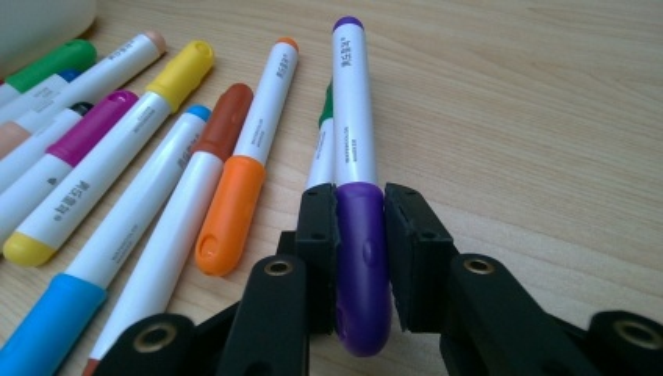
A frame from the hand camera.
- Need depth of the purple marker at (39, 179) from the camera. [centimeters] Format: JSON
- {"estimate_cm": 14.2}
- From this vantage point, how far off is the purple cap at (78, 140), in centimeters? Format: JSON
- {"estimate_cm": 15.1}
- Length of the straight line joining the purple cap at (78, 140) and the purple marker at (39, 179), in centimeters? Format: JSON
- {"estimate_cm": 2.2}
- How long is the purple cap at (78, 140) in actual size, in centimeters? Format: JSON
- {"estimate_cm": 4.3}
